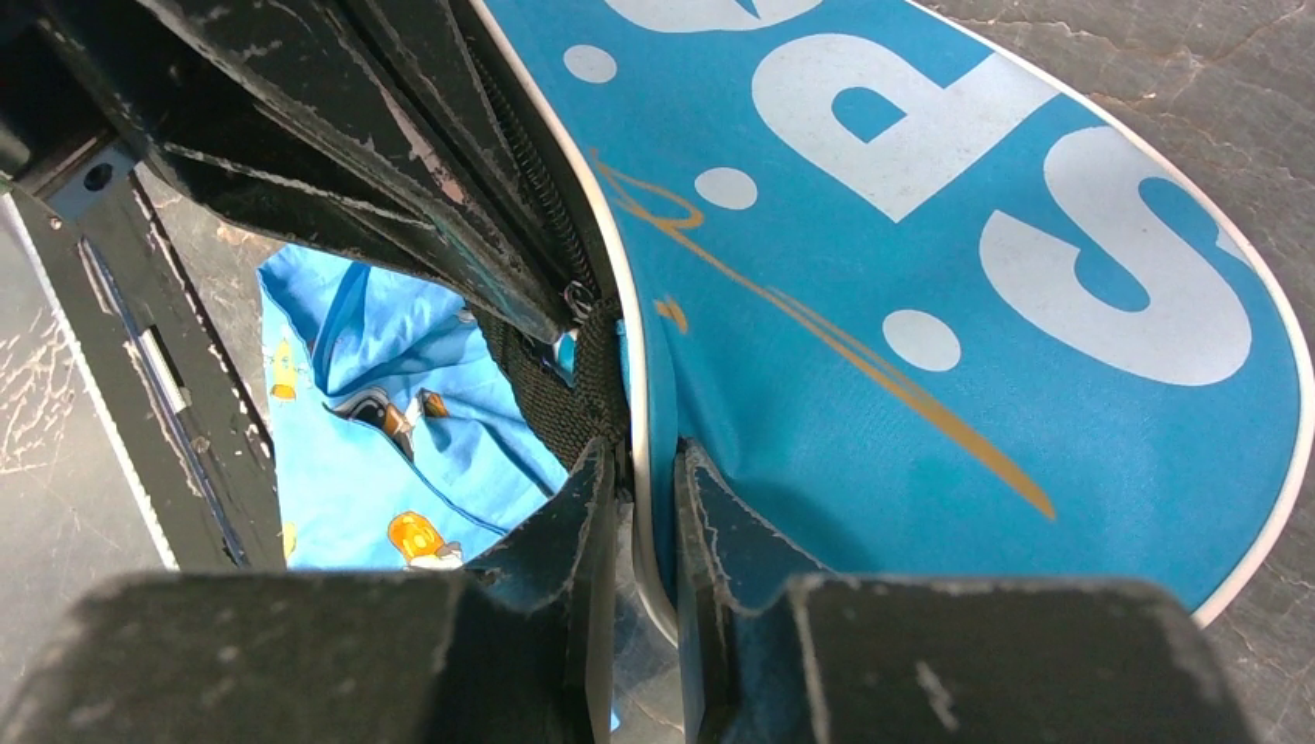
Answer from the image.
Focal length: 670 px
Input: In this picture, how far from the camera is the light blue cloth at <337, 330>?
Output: 35.6 centimeters
